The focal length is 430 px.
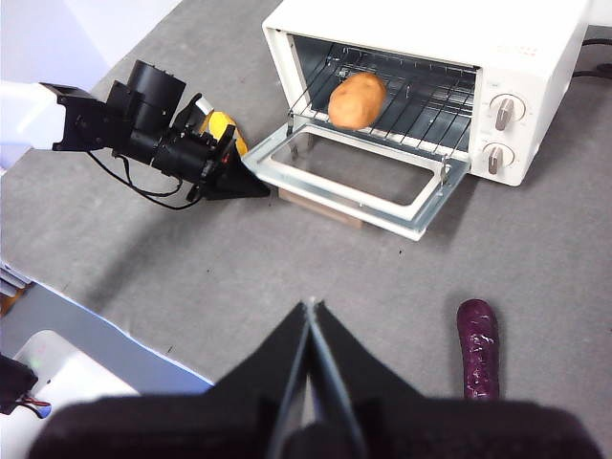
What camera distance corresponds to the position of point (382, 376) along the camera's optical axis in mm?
87

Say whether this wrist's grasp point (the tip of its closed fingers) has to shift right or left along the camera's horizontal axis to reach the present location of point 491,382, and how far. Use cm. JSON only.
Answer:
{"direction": "right", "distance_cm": 17.9}

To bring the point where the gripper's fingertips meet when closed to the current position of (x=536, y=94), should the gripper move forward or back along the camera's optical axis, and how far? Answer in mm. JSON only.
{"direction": "forward", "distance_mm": 310}

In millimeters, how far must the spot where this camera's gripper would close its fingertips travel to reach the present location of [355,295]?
430

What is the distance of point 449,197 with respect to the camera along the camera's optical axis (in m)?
0.606

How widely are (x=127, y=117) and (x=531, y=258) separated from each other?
51.6 centimetres

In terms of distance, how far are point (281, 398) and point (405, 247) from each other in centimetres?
51.6

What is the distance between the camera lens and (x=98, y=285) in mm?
649

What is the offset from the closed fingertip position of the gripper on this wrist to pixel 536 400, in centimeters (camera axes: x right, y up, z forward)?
(23.3, -15.4, 31.7)

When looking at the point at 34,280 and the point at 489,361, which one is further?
the point at 34,280

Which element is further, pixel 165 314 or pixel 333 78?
pixel 333 78

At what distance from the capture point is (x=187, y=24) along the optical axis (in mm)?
1005

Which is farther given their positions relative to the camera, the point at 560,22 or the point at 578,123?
the point at 578,123

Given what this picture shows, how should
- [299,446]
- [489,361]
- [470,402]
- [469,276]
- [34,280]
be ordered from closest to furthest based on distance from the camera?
[470,402] → [299,446] → [489,361] → [469,276] → [34,280]

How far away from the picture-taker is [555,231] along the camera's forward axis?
1.792ft

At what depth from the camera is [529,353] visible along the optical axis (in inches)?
18.77

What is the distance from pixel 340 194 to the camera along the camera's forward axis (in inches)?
22.56

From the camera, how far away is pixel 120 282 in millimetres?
644

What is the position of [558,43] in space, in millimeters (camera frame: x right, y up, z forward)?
(252, 190, 444)

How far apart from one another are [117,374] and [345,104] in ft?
1.512

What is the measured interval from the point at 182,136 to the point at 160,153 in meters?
0.036

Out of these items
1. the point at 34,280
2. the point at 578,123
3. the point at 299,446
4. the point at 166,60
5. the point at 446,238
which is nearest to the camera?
the point at 299,446

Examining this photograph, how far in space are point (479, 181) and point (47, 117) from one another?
53.6 cm

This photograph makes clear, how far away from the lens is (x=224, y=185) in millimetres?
589

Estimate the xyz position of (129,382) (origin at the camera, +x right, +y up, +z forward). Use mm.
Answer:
(-235, -197, 554)

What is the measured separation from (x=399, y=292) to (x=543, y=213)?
0.215m

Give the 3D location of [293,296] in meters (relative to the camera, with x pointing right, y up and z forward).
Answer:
(-0.027, -0.092, 0.574)
